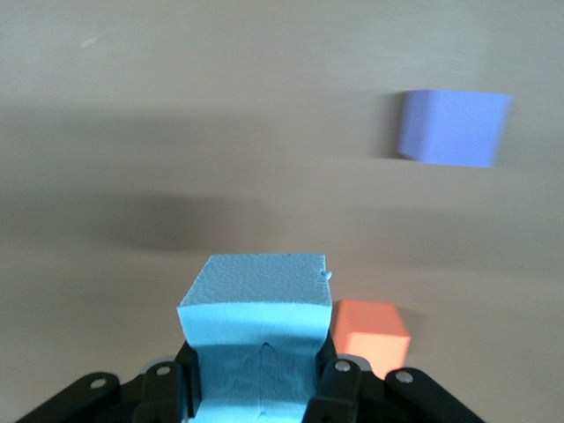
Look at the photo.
Question: Please give distance of the orange block located at (370, 337) from the blue block located at (254, 330).
Answer: approx 259 millimeters

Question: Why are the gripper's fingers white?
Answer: They're black, not white.

Question: What's the as-the-crow-flies distance from point (209, 159) to point (152, 319)?
Answer: About 214 millimeters.

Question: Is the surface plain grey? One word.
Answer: Yes

Question: what is distance of point (345, 80) to the camera
Answer: 317 millimeters, roughly.

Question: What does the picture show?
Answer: A black gripper holds a light blue foam block over a grey surface, with an orange block and a darker blue block nearby.

Question: How far from the camera would you say the blue block located at (254, 330) is?
Answer: I'd estimate 131 millimeters.

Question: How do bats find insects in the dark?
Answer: Many bats use echolocation, making calls and listening for the echoes.

